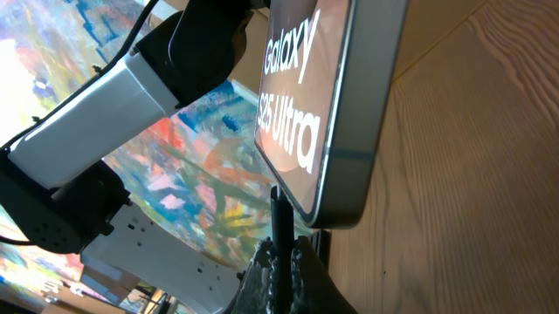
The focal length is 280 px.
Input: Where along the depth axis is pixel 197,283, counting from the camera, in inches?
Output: Estimated at 14.6 in.
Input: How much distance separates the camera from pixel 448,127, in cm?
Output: Estimated at 45.3 cm.
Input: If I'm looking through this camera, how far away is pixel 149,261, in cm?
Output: That's 34.6 cm.
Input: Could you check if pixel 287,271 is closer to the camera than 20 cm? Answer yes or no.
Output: Yes.
